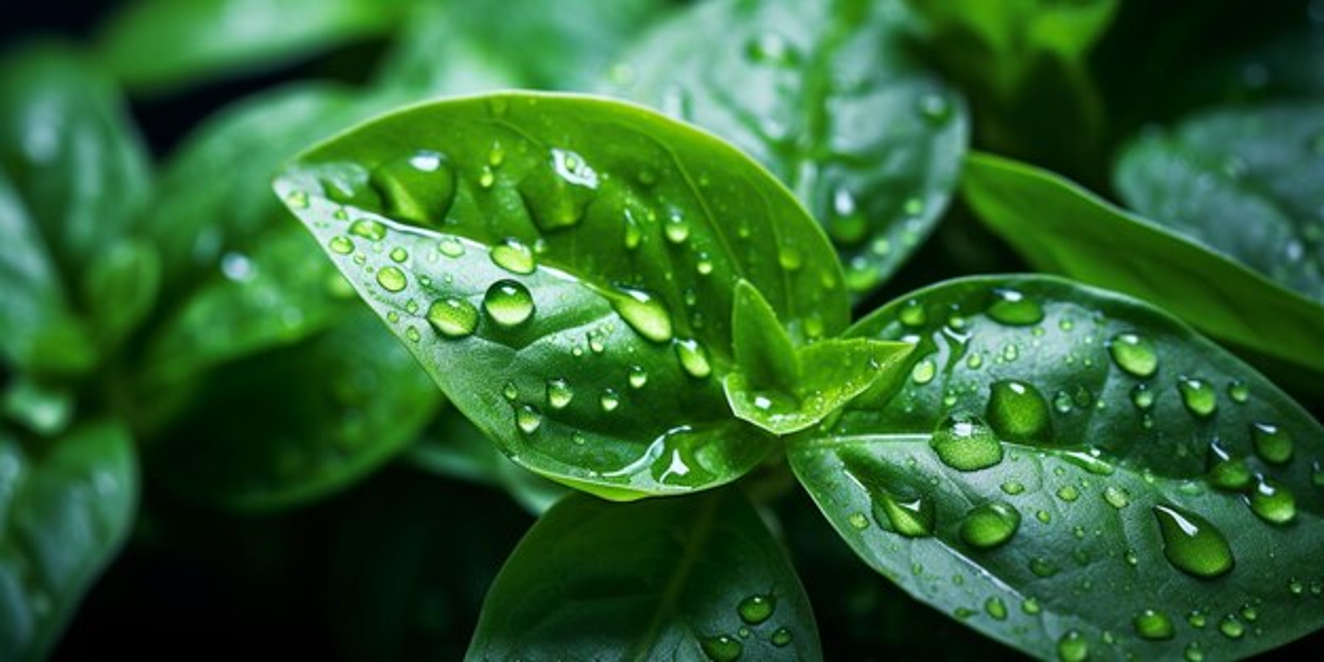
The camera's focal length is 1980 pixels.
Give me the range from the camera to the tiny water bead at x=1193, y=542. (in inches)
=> Close to 5.2 inches.
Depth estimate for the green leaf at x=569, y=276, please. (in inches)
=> Depth: 5.4 inches.
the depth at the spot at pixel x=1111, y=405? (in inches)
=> 5.4 inches.
